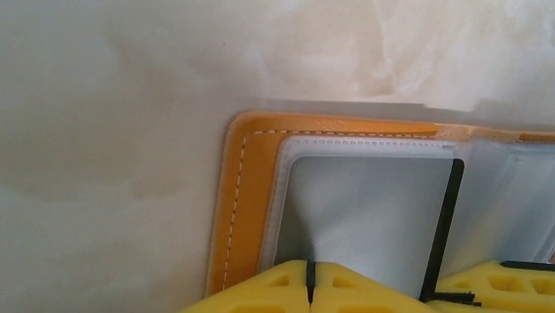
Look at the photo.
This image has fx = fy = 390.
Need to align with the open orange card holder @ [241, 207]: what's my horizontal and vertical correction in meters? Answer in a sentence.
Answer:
Lining up the fingers on the open orange card holder @ [241, 207] means moving them 0.015 m to the left and 0.023 m up.
